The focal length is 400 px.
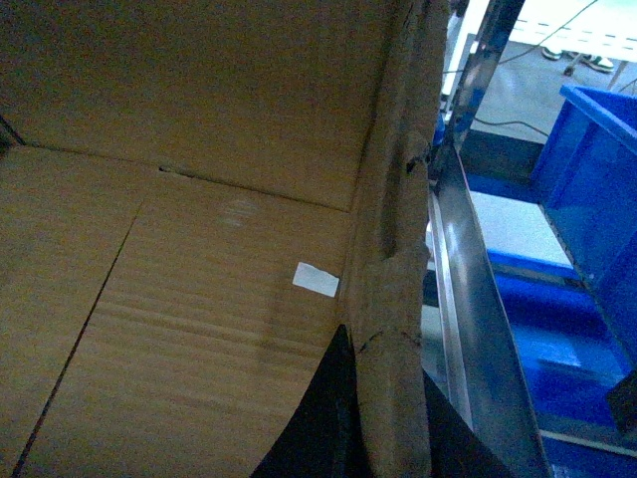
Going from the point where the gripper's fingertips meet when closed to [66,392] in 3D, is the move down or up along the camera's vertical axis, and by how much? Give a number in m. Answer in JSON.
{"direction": "down", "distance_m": 0.060}

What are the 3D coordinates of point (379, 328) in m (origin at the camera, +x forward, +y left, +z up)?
(0.073, -0.010, -0.015)

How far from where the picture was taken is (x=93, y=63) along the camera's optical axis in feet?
0.74

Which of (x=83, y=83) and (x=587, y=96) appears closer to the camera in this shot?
(x=83, y=83)

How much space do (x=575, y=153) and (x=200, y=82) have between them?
21.70 inches

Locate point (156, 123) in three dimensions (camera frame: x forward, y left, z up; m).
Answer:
(0.263, 0.112, 0.082)

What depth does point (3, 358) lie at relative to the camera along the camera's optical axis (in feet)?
0.75

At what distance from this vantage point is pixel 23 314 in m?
0.24

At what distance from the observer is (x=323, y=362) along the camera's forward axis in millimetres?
78

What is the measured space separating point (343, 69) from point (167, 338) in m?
0.19

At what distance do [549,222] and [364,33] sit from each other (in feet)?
1.89

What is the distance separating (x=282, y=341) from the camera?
0.25 m

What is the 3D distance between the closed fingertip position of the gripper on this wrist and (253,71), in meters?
0.16

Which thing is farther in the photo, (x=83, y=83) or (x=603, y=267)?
(x=603, y=267)

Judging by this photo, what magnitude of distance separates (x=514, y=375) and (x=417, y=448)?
301 millimetres

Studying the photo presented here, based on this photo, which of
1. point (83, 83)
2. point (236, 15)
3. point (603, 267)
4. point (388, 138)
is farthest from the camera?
point (603, 267)

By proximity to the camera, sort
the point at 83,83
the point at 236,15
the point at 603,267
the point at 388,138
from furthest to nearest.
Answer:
the point at 603,267, the point at 83,83, the point at 236,15, the point at 388,138

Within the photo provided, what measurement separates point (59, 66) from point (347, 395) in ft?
0.86

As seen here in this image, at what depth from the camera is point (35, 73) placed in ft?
0.79

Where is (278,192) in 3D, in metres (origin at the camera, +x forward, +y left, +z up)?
(0.302, 0.036, 0.041)

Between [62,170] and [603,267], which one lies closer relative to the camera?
[62,170]

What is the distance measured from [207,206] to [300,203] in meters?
0.07

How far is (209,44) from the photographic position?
196 millimetres

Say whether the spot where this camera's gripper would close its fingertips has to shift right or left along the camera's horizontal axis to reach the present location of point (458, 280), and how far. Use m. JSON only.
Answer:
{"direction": "right", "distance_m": 0.152}

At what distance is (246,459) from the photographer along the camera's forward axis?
0.703 ft

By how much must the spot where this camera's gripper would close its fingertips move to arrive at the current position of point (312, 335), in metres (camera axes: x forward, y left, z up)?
(0.151, 0.018, -0.033)

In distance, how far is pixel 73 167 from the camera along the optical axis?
302mm
